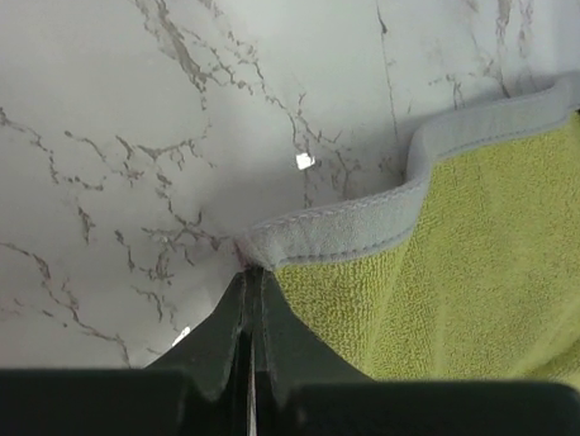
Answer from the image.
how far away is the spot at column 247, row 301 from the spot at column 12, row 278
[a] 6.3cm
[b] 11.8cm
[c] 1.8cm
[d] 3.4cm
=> a
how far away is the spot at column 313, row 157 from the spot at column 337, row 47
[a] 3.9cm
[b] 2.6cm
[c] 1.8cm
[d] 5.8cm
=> a
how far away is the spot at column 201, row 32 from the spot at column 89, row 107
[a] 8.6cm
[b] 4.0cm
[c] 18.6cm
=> b
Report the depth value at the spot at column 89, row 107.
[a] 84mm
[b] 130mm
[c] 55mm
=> b
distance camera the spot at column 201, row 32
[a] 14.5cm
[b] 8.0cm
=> a
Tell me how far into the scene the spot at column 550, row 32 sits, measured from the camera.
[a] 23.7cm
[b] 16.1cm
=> a
